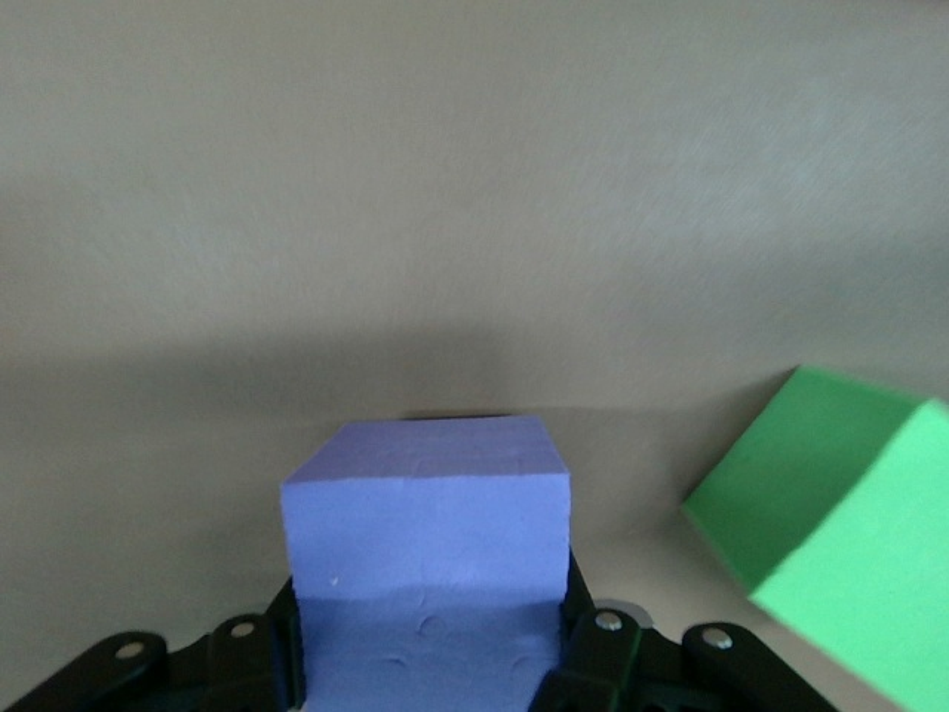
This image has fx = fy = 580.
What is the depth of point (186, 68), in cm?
19.0
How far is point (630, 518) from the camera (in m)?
0.20
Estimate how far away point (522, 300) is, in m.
0.19
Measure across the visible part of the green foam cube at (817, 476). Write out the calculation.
Physical size ≈ 7.7 cm
Edge pixels: (817, 371), (817, 645)
Size in the image = 645 - 371 = 274 px
